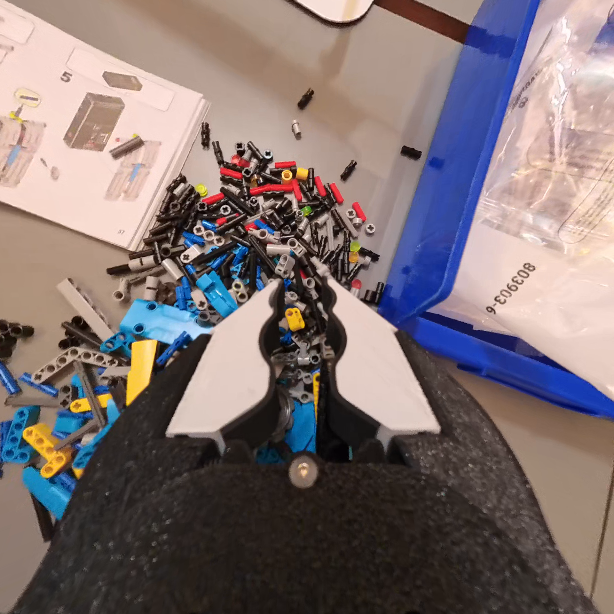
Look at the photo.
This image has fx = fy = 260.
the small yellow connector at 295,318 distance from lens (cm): 17.1
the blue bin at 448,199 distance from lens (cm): 12.0
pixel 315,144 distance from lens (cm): 20.2
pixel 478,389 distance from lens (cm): 19.7
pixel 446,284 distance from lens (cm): 9.3
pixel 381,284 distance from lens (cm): 19.2
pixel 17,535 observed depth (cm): 15.8
